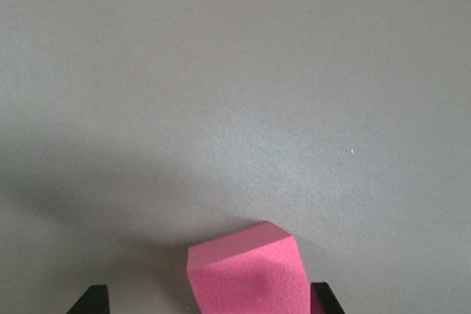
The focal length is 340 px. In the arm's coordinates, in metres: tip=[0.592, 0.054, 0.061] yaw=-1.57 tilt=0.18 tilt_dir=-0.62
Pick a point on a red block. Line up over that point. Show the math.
Red block: at (253, 295)
Where the gripper would land: (209, 276)
Gap right in the picture ≈ 0.024 m
Gap up in the picture ≈ -0.011 m
Picture right, in the arm's axes = (cos(yaw), sin(yaw)) = (cos(-1.57), sin(-1.57)) = (0.001, -1.000)
Picture up, in the arm's axes = (-sin(yaw), cos(yaw)) = (1.000, 0.001)
Move = gap right × picture right + gap up × picture up = 0.024 × (0.001, -1.000) + (-0.011) × (1.000, 0.001) = (-0.011, -0.024) m
New position = tip + move = (0.592, 0.054) + (-0.011, -0.024) = (0.581, 0.030) m
Distance to move = √((-0.011)² + (-0.024)²) = 0.026 m
Already lined up (within 0.02 m)? 0.026 ≥ 0.02, so no
